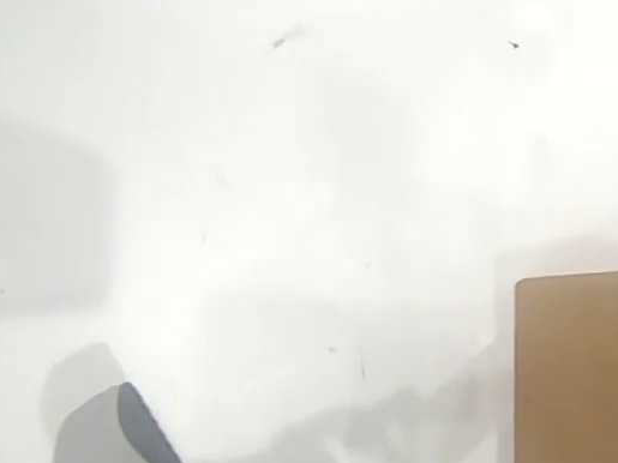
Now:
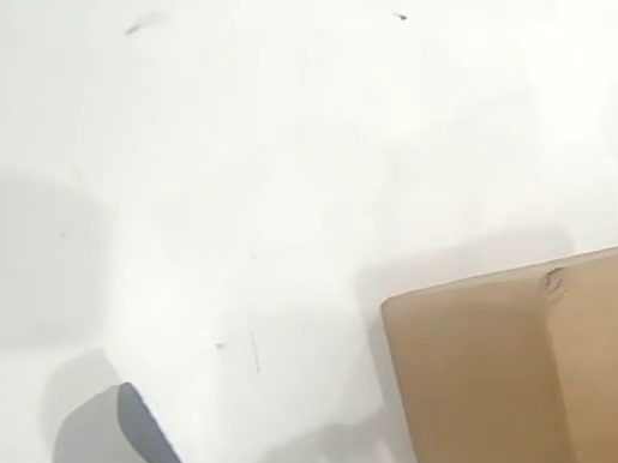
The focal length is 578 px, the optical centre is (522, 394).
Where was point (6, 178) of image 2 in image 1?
[156, 178]
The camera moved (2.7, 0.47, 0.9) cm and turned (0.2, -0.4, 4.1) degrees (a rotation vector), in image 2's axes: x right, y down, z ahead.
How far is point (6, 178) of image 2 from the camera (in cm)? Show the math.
In image 1: (156, 178)
Lens distortion: too large to triangulate
Depth by eye ≈ 11.7 cm
